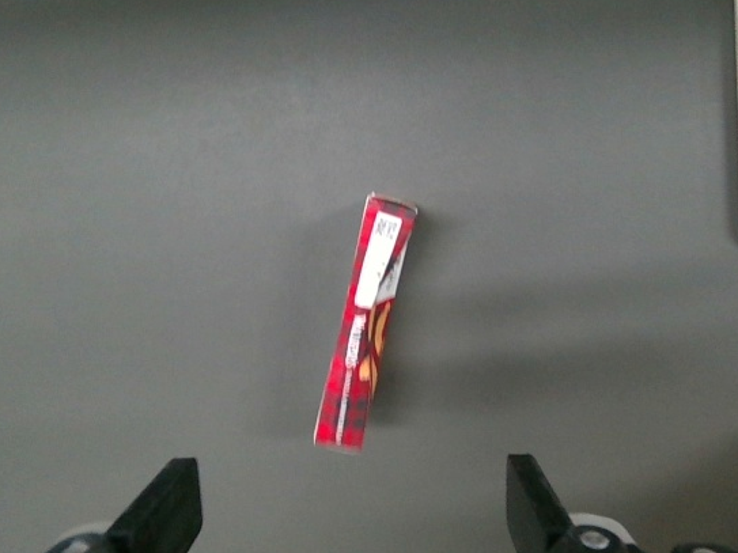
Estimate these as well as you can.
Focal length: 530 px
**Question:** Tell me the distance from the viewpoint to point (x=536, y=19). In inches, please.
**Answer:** 18.5

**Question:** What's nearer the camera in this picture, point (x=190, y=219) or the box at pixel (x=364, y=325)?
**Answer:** box at pixel (x=364, y=325)

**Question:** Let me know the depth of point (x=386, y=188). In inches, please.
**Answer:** 19.8

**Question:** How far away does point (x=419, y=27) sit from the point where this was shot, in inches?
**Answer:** 18.8

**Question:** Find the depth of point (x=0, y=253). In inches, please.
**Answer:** 21.3

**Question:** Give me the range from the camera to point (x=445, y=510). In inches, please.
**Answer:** 21.7

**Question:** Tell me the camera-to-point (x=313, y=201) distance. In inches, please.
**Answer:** 20.1

